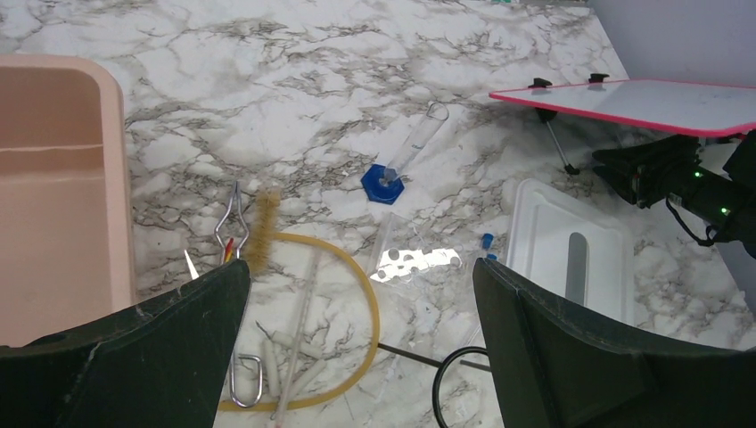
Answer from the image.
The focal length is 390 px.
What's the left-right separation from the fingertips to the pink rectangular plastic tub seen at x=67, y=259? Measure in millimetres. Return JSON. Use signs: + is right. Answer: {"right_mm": -290}
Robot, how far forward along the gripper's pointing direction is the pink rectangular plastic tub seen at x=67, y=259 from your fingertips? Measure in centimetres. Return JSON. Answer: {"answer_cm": 12.5}
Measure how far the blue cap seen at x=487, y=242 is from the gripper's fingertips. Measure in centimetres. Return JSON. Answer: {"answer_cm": 39.7}
